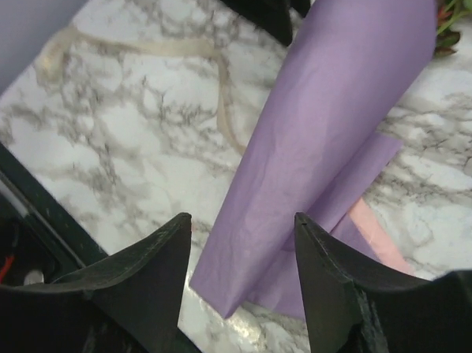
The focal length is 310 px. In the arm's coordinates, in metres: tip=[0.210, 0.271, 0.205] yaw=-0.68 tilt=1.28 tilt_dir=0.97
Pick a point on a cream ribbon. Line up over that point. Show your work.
Cream ribbon: at (157, 47)
Going straight down, the gripper lands at: (295, 267)
Offset right in the picture ~ -0.195 m
Offset up in the picture ~ 0.343 m
Picture right, in the arm's axes = (cos(yaw), sin(yaw)) = (cos(-0.68), sin(-0.68)) = (0.778, -0.629)
Picture up, in the arm's axes = (-sin(yaw), cos(yaw)) = (0.629, 0.778)
Move = offset right * picture right + offset up * picture up = -0.195 * (0.778, -0.629) + 0.343 * (0.629, 0.778) = (0.064, 0.390) m
Target = tip + move = (0.210, 0.271) + (0.064, 0.390) = (0.274, 0.661) m
Distance to move = sqrt(0.064**2 + 0.390**2) = 0.395 m
Lined up before the move (within 0.02 m)? 0.395 >= 0.02, so no
